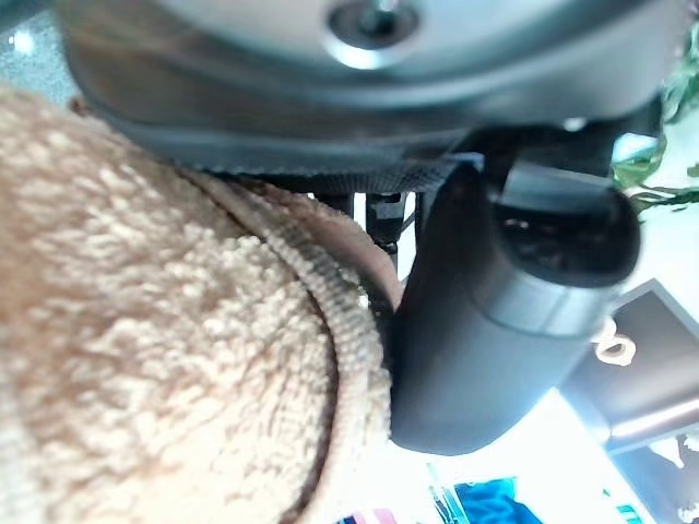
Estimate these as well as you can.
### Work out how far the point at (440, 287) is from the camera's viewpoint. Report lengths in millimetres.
64

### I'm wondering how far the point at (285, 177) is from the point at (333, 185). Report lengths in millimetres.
12

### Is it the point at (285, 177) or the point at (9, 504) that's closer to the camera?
point at (9, 504)

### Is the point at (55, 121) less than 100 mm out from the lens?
yes

